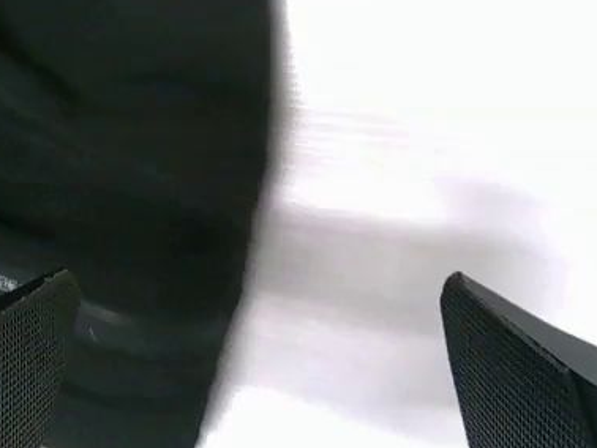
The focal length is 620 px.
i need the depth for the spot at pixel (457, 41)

about 19.6 centimetres

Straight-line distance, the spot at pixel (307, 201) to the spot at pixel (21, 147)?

about 10.9 centimetres

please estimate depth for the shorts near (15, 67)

about 21.4 centimetres

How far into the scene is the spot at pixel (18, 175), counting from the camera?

about 23.2 centimetres

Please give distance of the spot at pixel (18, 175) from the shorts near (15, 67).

about 4.2 centimetres

